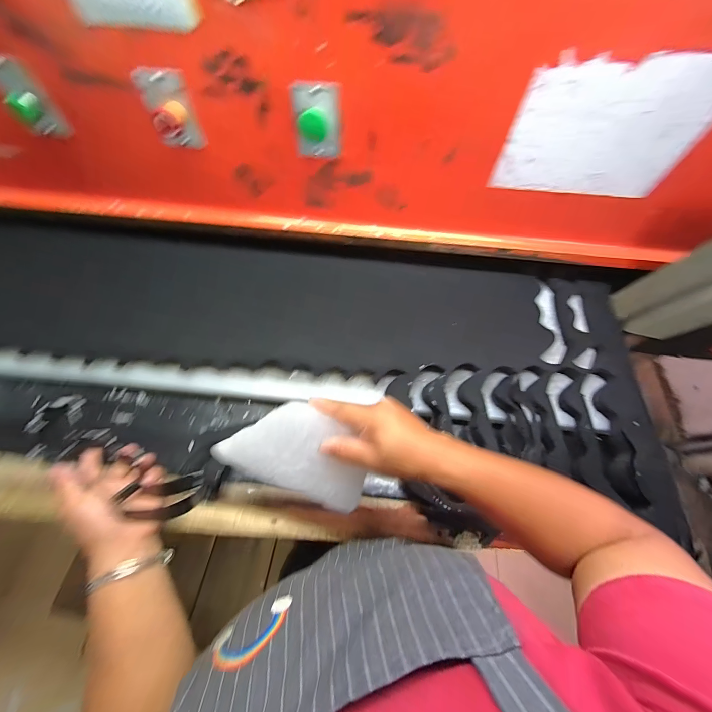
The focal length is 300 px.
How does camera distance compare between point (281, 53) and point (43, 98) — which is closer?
point (281, 53)

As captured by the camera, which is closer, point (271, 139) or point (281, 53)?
point (281, 53)

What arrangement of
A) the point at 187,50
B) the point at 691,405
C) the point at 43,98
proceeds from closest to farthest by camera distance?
1. the point at 187,50
2. the point at 43,98
3. the point at 691,405

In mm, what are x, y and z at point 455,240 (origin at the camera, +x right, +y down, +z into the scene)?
(190, -221, 576)

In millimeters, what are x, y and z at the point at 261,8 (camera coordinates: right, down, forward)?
(-105, -385, 332)

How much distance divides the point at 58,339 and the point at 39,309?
0.094 meters

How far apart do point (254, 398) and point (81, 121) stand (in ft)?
1.705

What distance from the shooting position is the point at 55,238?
764 millimetres

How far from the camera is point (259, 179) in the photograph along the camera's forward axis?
1.684 ft

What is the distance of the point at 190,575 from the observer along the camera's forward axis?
110.3 centimetres

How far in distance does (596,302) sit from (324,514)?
669 mm

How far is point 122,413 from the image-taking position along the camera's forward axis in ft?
1.742

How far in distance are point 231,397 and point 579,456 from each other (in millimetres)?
606

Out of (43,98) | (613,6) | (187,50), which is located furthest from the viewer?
(43,98)

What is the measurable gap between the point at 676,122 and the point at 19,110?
90.2cm

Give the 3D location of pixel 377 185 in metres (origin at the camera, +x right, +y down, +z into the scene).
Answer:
(0.037, -0.288, 0.506)

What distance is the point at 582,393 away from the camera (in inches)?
20.66

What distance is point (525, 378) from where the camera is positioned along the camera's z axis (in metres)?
0.549

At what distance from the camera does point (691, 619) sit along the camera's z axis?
0.185 meters

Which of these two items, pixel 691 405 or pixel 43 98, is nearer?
pixel 43 98

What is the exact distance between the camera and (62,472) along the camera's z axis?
13.09 inches

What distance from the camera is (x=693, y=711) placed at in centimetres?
14.2

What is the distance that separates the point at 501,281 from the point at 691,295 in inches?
13.18
